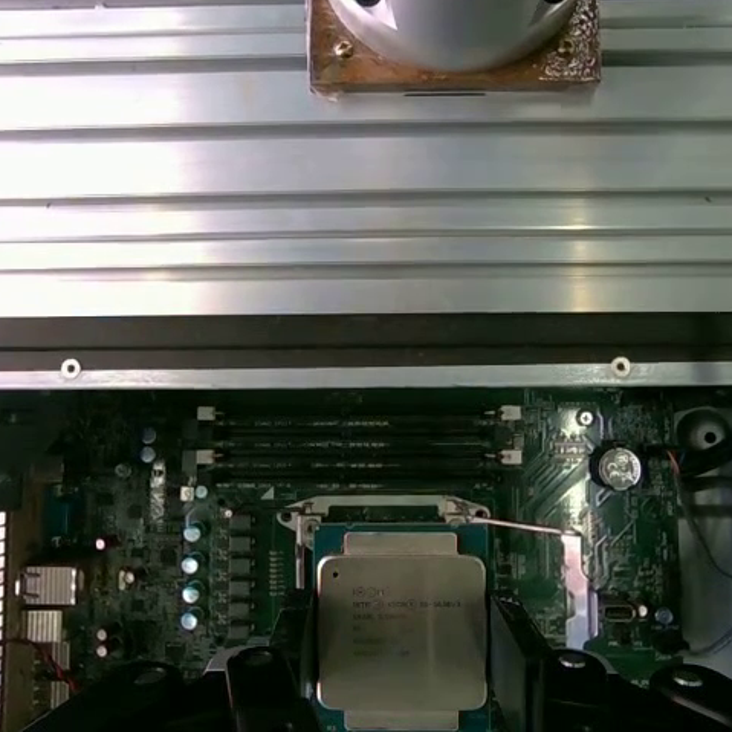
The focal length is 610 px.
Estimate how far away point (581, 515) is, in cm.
29.2
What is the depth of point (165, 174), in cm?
33.4
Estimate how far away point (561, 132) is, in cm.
33.1
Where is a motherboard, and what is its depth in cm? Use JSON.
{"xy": [401, 503], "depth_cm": 29.3}
